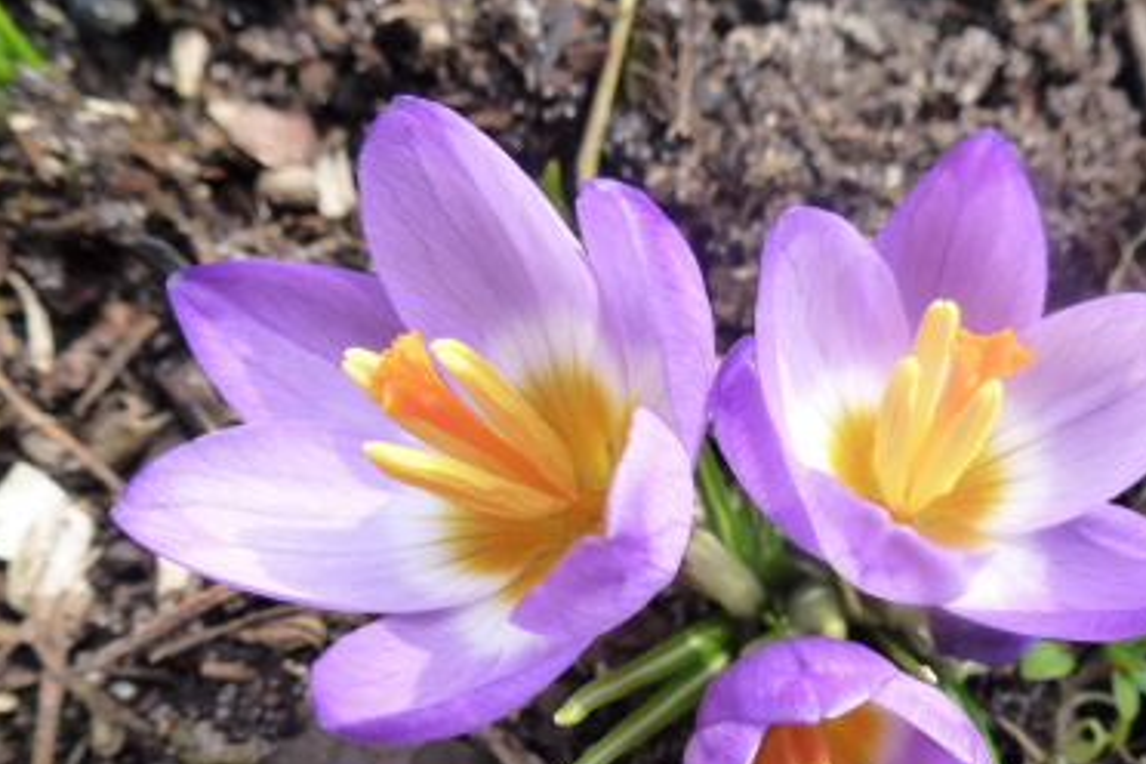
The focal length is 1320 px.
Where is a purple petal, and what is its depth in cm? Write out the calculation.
Position in the image: (300, 522)
Edge pixels: (130, 482), (506, 577)
Size in pixels = √((506 - 130)² + (577 - 482)²) = 388 px
True size ≈ 3.4 cm
Distance from the camera = focal length × true size / size in pixels = 1320 × 3.4 / 388 = 11.6 cm
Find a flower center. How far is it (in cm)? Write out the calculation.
Position in the image: (497, 448)
Edge pixels: (346, 352), (602, 519)
Size in pixels = √((602 - 346)² + (519 - 352)²) = 306 px
True size ≈ 2.7 cm
Distance from the camera = focal length × true size / size in pixels = 1320 × 2.7 / 306 = 11.6 cm
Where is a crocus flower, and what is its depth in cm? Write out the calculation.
Position in the image: (448, 432)
Edge pixels: (312, 697), (589, 186)
Size in pixels = √((589 - 312)² + (697 - 186)²) = 581 px
True size ≈ 5.0 cm
Distance from the camera = focal length × true size / size in pixels = 1320 × 5.0 / 581 = 11.4 cm
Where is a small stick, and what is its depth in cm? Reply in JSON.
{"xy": [608, 84], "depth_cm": 15.9}
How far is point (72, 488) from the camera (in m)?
0.153
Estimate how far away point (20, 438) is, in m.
0.153
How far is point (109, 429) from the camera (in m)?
0.155
